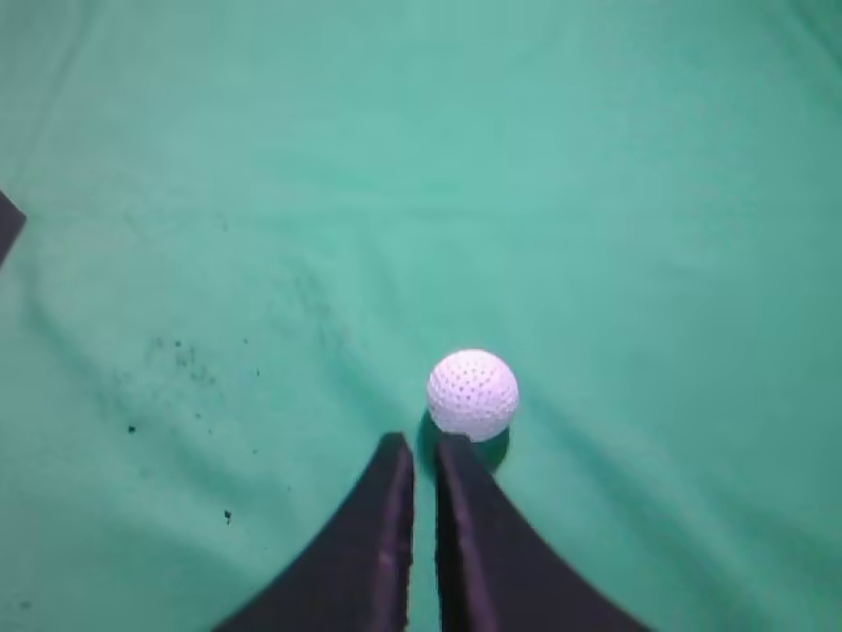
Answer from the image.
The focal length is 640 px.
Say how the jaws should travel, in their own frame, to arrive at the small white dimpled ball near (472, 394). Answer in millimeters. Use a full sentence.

Using the gripper's own axes, the move from the fingertips to the small white dimpled ball near (472, 394) is 25 millimetres right, 77 millimetres down and 127 millimetres forward.

